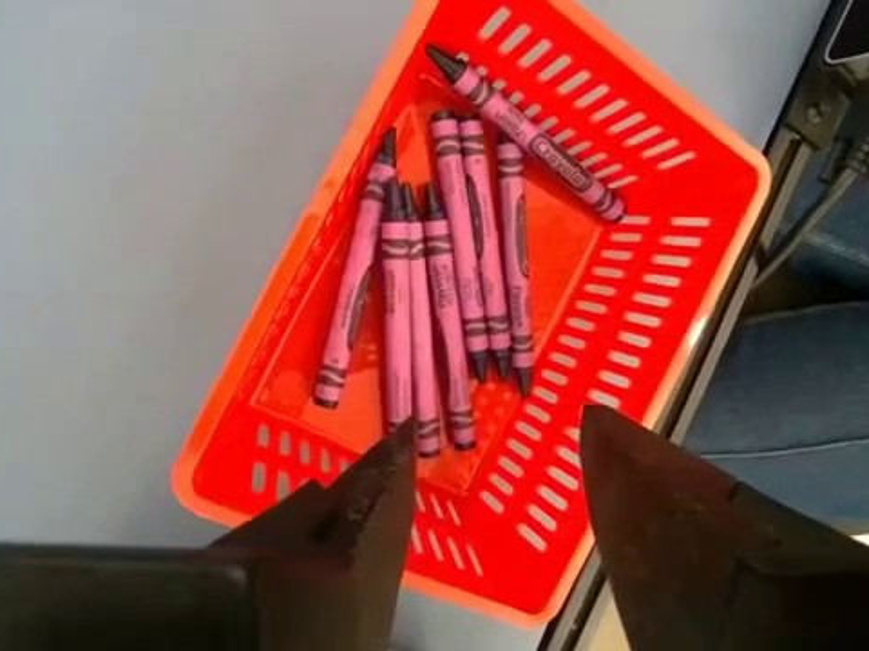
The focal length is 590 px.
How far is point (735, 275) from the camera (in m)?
0.246
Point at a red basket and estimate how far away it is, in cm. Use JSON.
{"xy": [629, 277], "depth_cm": 19.7}
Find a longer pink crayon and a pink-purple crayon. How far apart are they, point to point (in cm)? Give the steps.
Longer pink crayon: at (439, 246), depth ≈ 19.0 cm
Pink-purple crayon: at (359, 259), depth ≈ 18.3 cm
Gap in the image plane ≈ 2.5 cm
Depth gap = 19.0 - 18.3 = 0.7 cm
Total distance = sqrt(gap in the image plane^2 + depth gap^2) = sqrt(2.5^2 + 0.7^2) = 2.6 cm
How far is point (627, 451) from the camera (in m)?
0.084
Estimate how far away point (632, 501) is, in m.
0.080
